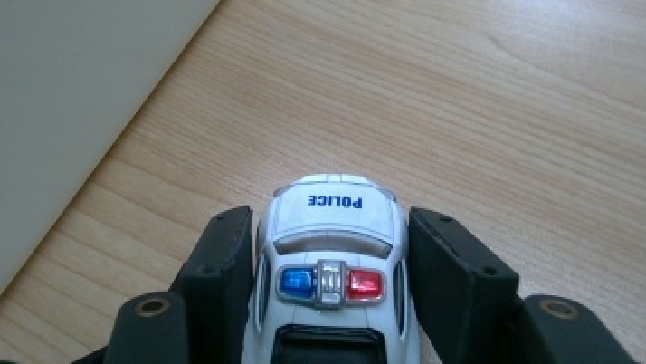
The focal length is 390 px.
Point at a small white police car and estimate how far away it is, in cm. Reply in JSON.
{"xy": [330, 363], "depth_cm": 8.0}
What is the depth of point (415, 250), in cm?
9.1
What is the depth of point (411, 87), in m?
0.139
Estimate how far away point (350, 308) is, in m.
0.082
